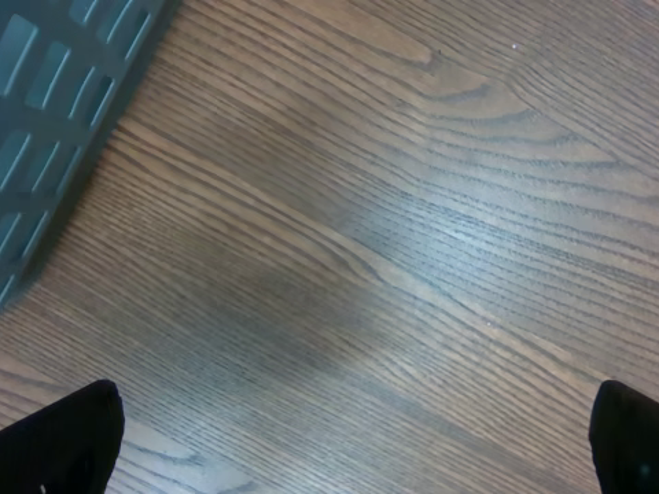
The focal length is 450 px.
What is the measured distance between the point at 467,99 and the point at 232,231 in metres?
0.163

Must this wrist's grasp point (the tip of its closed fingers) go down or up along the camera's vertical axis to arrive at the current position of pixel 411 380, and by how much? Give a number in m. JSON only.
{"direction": "down", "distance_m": 0.049}

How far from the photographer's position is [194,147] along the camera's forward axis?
0.884ft

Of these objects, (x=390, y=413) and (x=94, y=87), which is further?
(x=390, y=413)

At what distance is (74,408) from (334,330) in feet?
0.659

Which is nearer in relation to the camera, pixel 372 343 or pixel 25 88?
pixel 25 88

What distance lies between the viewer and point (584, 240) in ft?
0.885

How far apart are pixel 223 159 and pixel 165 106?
0.151 feet

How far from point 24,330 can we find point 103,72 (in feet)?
0.551

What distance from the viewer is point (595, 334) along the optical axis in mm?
272

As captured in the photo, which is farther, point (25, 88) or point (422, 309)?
point (422, 309)

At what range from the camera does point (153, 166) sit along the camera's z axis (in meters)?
0.270

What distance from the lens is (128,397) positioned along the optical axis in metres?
0.277

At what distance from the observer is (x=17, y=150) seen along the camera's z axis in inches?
6.94

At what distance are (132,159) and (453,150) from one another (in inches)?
7.59

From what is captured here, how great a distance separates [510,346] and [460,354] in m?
0.032

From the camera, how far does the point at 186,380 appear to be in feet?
0.907

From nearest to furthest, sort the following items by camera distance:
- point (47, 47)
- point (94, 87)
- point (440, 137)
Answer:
point (47, 47), point (94, 87), point (440, 137)

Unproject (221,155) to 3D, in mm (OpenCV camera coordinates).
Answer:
(-64, -54, 270)

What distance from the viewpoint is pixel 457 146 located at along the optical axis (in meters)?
0.268

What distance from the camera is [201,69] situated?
0.267 m

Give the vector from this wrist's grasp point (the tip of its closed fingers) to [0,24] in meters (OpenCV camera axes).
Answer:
(-0.103, -0.102, 0.044)

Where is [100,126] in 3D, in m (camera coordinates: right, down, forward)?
(-0.119, -0.062, 0.236)

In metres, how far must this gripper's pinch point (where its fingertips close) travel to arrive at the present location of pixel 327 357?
0.183

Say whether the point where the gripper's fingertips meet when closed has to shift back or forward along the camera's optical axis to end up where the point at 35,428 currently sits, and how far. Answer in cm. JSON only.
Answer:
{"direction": "back", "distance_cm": 2.3}

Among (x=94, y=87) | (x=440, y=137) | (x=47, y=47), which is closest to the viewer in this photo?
(x=47, y=47)

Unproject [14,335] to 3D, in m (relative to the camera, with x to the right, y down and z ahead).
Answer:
(-0.190, 0.054, 0.276)
